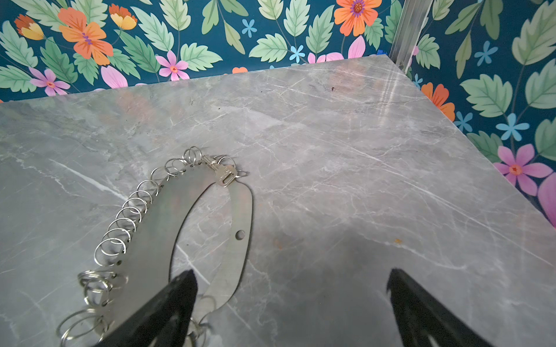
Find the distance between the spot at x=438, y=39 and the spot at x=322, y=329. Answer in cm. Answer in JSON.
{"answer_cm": 44.8}
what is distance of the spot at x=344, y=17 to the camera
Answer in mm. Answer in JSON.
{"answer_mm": 357}
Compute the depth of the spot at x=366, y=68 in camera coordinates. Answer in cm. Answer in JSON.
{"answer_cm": 35.4}
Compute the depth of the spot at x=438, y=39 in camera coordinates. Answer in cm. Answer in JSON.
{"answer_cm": 31.9}
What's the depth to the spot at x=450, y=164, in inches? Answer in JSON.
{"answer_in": 8.2}
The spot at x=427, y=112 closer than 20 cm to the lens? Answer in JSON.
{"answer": false}
